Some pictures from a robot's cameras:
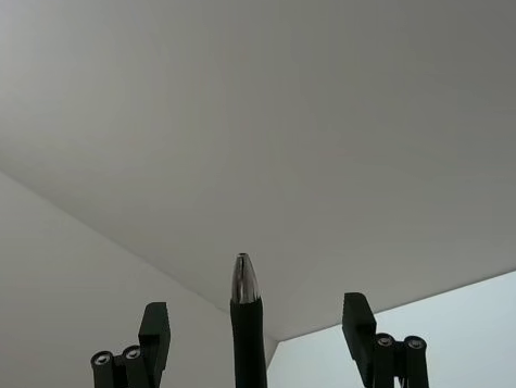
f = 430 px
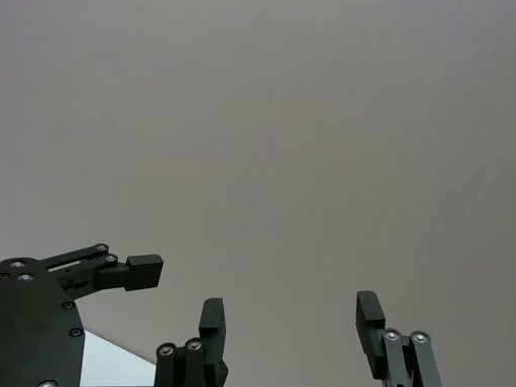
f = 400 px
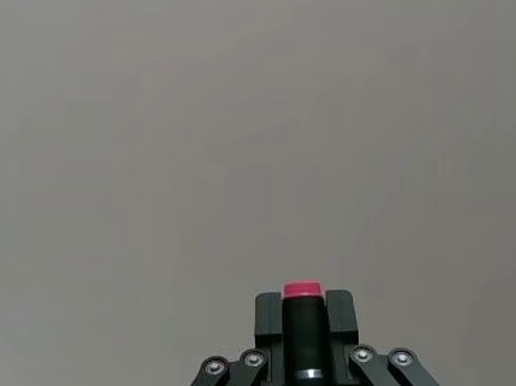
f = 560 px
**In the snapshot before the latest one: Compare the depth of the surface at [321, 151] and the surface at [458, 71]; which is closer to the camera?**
surface at [458, 71]

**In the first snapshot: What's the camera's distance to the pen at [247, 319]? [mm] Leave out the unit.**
141

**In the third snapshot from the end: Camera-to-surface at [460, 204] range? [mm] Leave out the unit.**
376

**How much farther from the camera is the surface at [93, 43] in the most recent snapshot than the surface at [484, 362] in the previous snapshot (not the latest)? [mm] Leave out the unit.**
53

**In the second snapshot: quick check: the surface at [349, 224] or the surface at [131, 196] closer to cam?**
surface at [349, 224]

